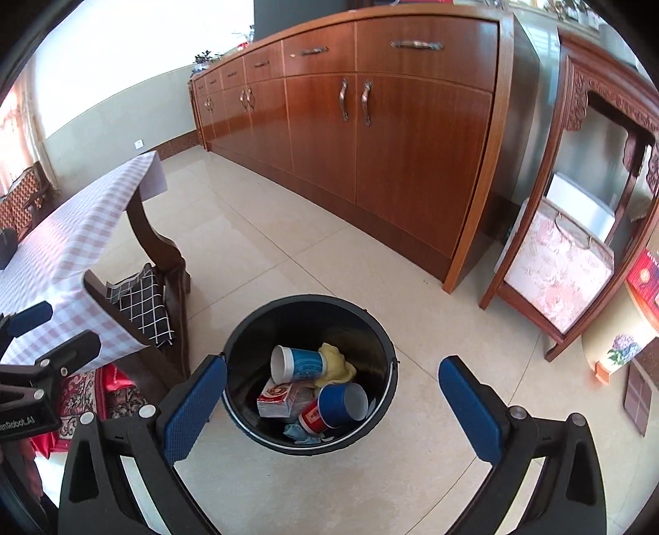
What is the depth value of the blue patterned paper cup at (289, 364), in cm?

39.6 cm

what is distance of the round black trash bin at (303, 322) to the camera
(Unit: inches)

17.2 in

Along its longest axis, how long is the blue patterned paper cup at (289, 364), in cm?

10.2 cm

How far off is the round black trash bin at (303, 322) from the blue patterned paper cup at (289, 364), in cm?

7.9 cm

